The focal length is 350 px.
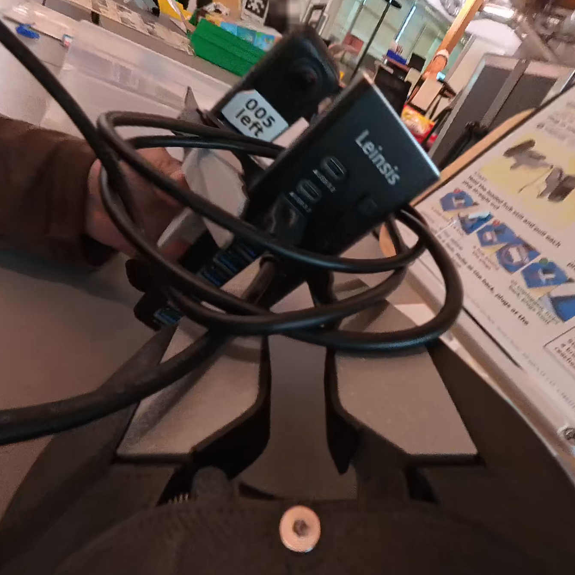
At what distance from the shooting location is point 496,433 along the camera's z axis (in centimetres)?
6.6

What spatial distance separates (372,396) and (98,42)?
0.568 metres

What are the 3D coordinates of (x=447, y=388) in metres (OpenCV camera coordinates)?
(0.036, 0.023, 0.075)

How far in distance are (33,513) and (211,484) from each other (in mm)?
28

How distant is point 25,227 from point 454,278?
0.282 metres

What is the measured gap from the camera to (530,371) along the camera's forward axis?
272 millimetres

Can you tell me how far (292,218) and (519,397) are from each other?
24.9cm

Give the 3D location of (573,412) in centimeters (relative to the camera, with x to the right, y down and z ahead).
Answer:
(21.6, 9.5, 25.1)

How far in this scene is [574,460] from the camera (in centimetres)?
24.5

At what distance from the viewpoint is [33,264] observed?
0.264m

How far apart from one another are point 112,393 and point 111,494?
20mm

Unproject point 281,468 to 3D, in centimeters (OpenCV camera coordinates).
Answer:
(-0.3, 12.0, 22.7)

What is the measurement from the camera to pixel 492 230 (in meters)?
0.335

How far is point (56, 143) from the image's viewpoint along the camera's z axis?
0.831 feet

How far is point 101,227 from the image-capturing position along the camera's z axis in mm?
248

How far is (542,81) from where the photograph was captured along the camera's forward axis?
683 mm

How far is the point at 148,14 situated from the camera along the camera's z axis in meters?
1.296
